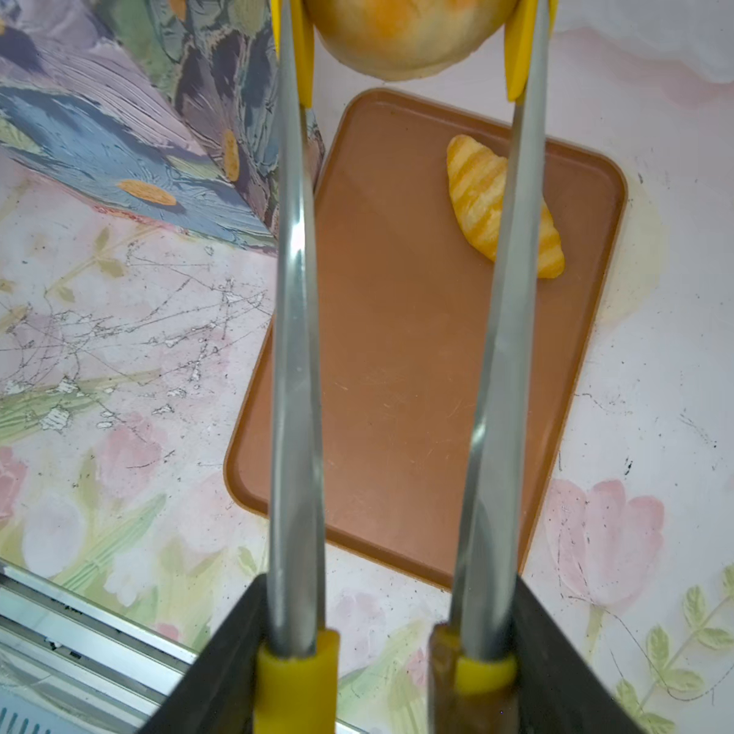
the brown tray near (403, 414) side-to-side offset from the gripper axis: right 18 millimeters
the round bun near (408, 38) in-plane fingertip correction: right 5 millimeters; up 107 millimeters
fingertips to the round bun near (408, 38) along approach axis: 51 millimeters
